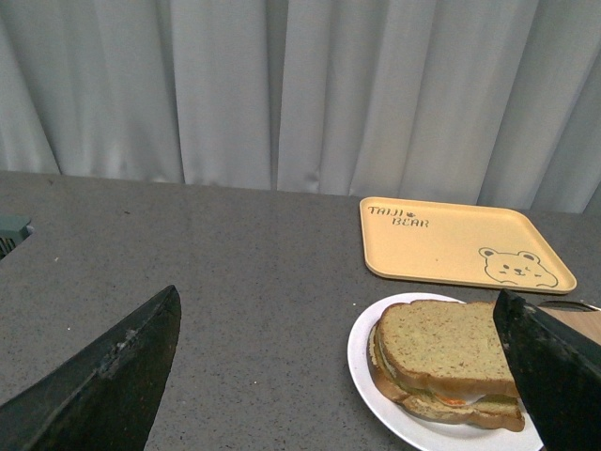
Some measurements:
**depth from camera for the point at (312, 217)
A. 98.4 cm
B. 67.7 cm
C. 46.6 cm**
B

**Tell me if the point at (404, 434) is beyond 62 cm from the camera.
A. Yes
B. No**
B

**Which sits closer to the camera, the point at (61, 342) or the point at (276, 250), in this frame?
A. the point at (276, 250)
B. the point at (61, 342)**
B

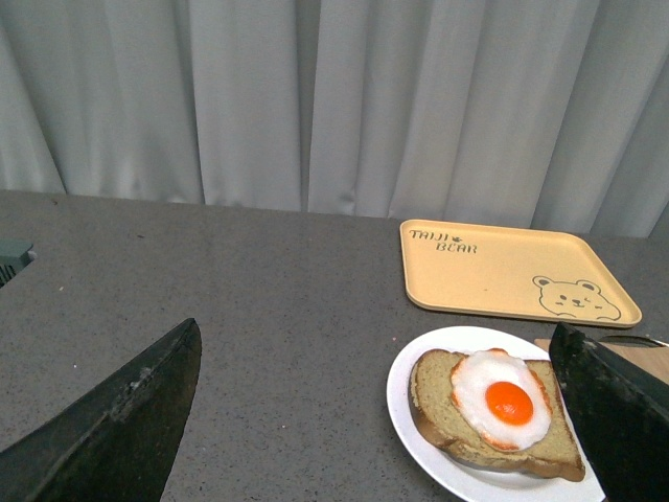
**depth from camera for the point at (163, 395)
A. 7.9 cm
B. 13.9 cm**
A

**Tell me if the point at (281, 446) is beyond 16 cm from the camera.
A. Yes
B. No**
A

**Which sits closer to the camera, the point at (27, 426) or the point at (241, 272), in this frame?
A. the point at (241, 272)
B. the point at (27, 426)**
B

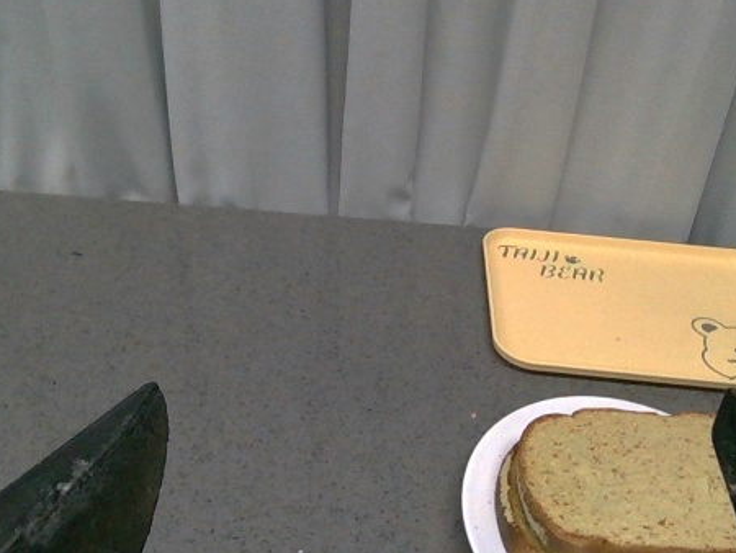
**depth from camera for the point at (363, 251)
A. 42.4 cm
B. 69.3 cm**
B

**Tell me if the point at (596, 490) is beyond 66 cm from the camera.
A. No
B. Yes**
A

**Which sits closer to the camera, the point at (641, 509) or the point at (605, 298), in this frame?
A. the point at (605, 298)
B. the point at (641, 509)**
B

